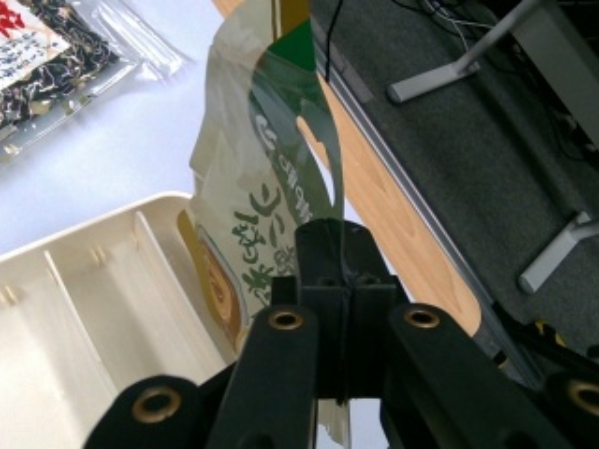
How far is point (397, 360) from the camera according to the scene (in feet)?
0.218

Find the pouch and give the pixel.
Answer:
(261, 201)

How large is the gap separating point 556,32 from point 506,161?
0.450 meters

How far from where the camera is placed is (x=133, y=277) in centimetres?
25.9

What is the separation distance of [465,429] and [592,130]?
1.664 m

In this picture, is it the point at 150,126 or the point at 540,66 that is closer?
the point at 150,126

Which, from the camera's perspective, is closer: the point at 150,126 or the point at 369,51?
the point at 150,126

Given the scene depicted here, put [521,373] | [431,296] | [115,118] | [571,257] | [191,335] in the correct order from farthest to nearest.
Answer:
[571,257]
[521,373]
[431,296]
[115,118]
[191,335]

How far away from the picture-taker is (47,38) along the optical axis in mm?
276

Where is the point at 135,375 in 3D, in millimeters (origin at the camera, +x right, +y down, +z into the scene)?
(-98, 90, 242)

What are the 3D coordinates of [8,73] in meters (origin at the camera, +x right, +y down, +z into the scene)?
(-0.187, -0.097, 0.258)

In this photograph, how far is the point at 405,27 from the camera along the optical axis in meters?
1.580

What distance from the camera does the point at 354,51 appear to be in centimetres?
142.5

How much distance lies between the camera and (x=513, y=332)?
49.20 inches

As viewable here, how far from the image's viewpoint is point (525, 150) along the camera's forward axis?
1.613 meters

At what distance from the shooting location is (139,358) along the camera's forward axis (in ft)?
0.805

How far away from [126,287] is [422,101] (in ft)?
4.654

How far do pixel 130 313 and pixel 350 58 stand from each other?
4.411ft
